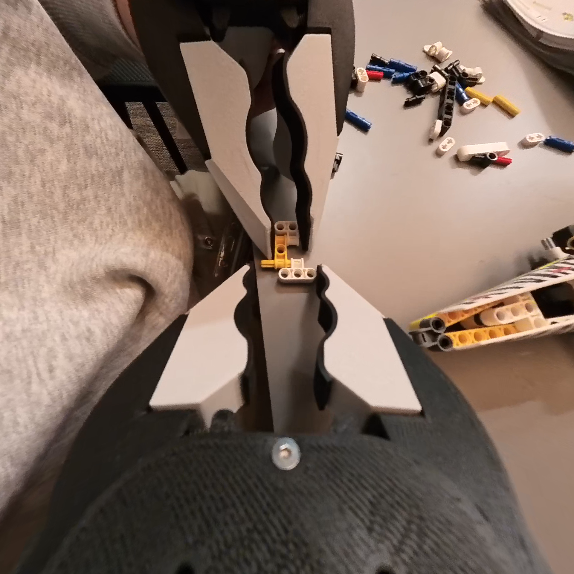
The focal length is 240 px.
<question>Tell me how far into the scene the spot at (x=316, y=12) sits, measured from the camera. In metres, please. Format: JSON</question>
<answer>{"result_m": 0.106}</answer>
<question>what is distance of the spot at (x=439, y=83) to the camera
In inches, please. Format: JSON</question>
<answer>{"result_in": 7.7}</answer>
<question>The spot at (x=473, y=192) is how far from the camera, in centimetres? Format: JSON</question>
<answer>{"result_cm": 17.9}</answer>
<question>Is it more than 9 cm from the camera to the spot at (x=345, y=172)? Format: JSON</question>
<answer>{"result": true}</answer>
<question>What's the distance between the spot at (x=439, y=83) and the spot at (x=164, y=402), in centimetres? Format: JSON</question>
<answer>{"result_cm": 28.3}</answer>
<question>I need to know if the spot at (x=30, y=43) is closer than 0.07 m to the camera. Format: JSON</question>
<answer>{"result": false}</answer>
